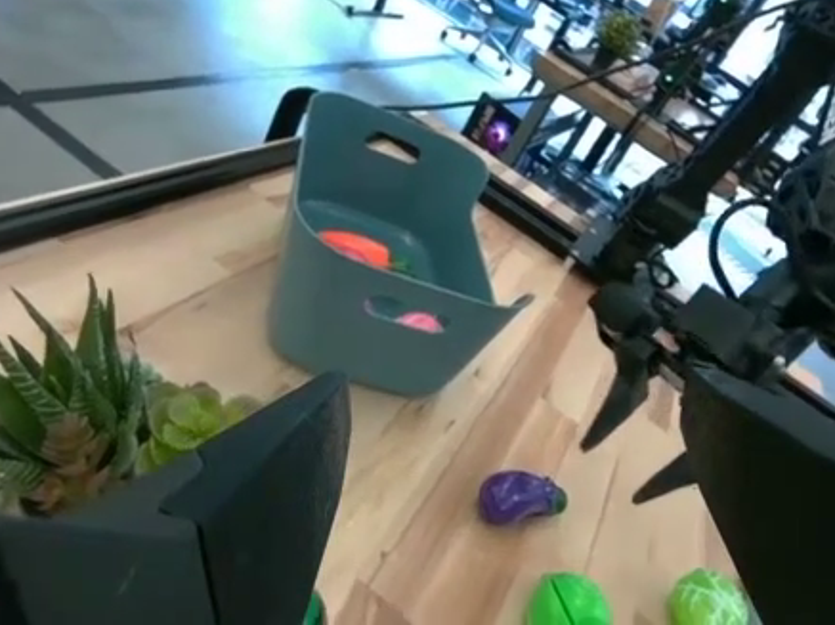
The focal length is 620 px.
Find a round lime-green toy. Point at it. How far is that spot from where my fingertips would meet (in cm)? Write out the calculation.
Where the fingertips would meet: pixel (512, 395), depth ≈ 11.0 cm
Round lime-green toy: pixel (570, 599), depth ≈ 36.3 cm
Forward = object depth - fingertip depth = 36.3 - 11.0 = 25.3 cm
Right of the fingertips ≈ 5.8 cm
Down from the fingertips ≈ 16.5 cm
Distance = √(forward² + right² + down²) = √(25.3² + 5.8² + 16.5²) = 30.8 cm
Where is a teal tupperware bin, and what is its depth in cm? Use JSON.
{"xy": [379, 325], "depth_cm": 42.5}
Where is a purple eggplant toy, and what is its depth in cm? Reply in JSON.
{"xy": [518, 494], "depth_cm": 42.8}
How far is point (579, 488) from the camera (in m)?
0.506
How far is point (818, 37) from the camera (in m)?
0.559
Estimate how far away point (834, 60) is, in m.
0.564
